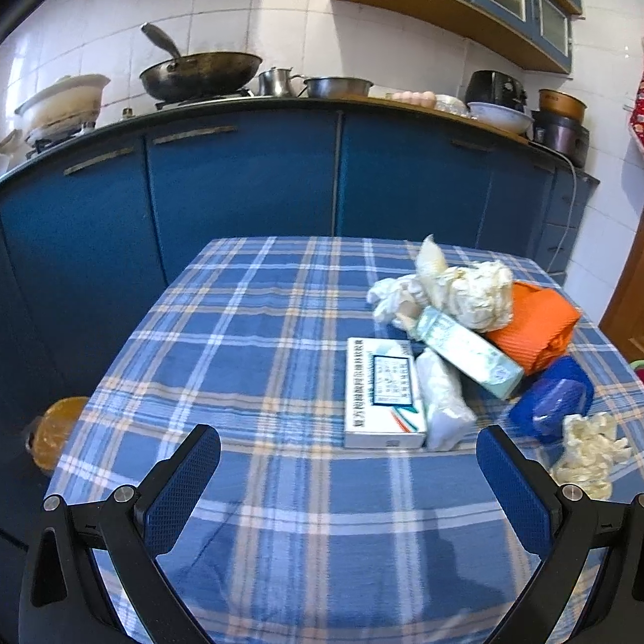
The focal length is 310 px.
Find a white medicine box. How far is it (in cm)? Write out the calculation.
Location: (385, 394)
Opposite edges: (345, 392), (420, 394)
Size in the image = √((420 - 345)² + (394 - 392)²) = 75 px
True size ≈ 4.9 cm
Distance from the camera = focal length · true size / size in the image = 310 · 4.9 / 75 = 20.3 cm
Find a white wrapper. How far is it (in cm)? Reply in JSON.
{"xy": [440, 397], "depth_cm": 18.2}
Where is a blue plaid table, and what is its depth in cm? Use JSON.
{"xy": [258, 347], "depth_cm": 25.4}
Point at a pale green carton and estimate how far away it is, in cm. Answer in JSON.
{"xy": [469, 351], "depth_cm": 19.3}
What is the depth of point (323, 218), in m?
0.620
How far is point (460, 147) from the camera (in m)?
0.626
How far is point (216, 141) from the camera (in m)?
0.430
